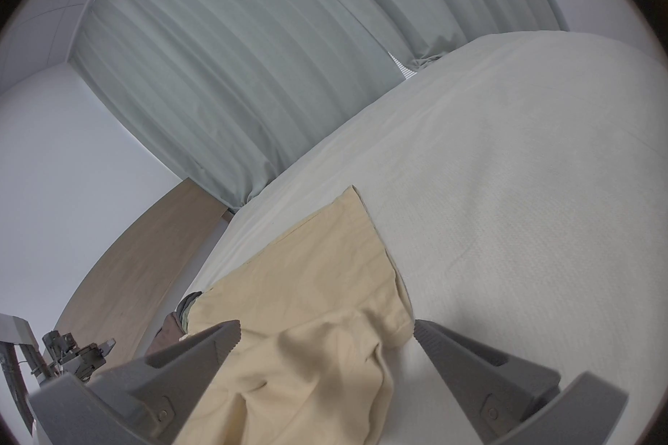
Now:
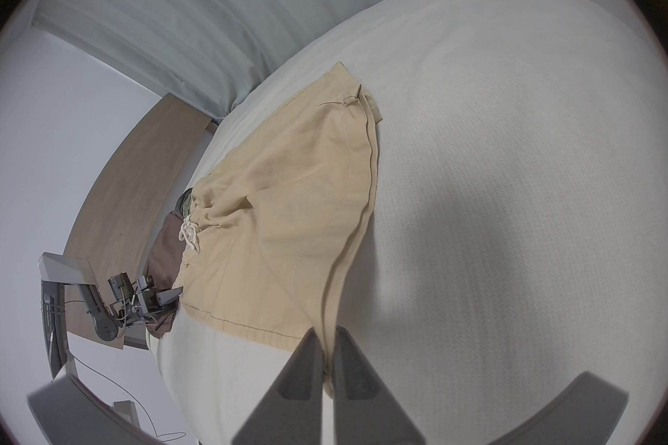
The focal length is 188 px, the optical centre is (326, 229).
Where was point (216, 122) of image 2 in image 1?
[232, 211]
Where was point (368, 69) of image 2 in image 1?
[388, 208]
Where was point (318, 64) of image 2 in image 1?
[328, 176]
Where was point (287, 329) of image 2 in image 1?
out of view
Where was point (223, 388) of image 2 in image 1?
out of view
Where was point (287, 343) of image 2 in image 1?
out of view
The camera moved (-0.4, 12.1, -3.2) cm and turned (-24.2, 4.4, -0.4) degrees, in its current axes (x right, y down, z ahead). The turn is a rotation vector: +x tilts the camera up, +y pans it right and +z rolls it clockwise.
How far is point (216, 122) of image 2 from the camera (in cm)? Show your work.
In image 1: (232, 211)
Lens distortion: too large to triangulate
Depth by eye ≈ 115.2 cm
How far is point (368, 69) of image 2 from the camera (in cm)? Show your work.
In image 1: (388, 208)
Lens distortion: too large to triangulate
Depth by eye ≈ 21.2 cm
